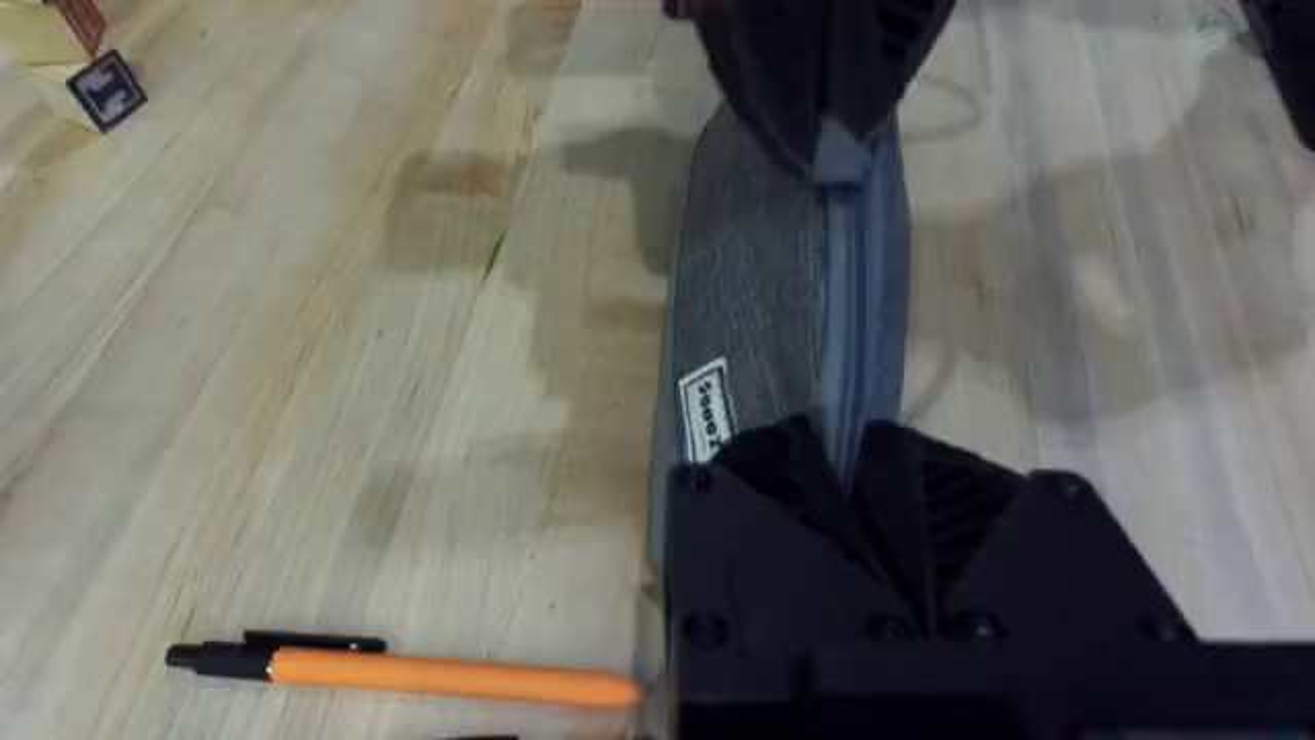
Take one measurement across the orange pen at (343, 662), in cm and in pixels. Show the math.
Real span: about 14.3 cm
Opposite edges: (169, 649), (634, 684)
Span in the image = sqrt((634 - 169)^2 + (684 - 649)^2) = 466 px
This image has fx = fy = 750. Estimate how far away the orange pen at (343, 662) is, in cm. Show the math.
Distance = focal length * real span / span in the image = 750 * 14.3 / 466 = 23.0 cm
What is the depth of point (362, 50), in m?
0.397
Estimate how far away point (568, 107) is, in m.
0.377
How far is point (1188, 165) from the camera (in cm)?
36.7
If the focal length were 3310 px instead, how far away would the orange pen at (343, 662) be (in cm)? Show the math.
Distance = focal length * real span / span in the image = 3310 * 14.3 / 466 = 101.6 cm
